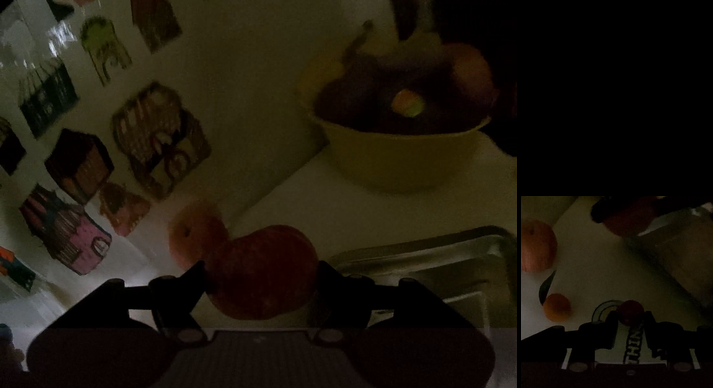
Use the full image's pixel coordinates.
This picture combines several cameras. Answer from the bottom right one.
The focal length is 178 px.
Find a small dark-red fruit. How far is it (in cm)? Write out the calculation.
Location: (630, 310)
Endpoints: (627, 300), (634, 325)
Size in the image = √((634 - 627)² + (325 - 300)²) = 26 px
Real size ≈ 2.3 cm
Depth = focal length × real size / size in the image = 178 × 2.3 / 26 = 15.7 cm
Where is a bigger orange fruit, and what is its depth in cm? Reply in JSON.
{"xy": [532, 245], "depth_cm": 18.2}
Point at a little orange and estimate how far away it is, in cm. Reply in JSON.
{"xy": [557, 307], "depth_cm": 16.1}
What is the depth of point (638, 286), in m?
0.213
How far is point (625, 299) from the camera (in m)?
0.200
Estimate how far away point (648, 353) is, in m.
0.161
